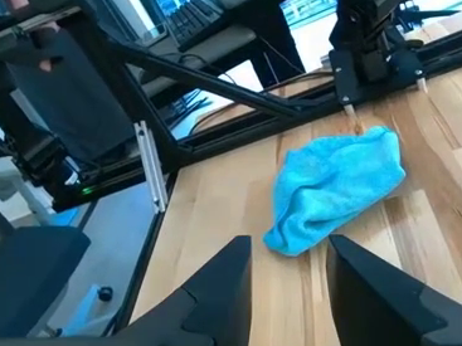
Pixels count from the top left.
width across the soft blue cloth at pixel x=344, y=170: 17 centimetres.
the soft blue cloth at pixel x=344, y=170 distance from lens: 47 centimetres.
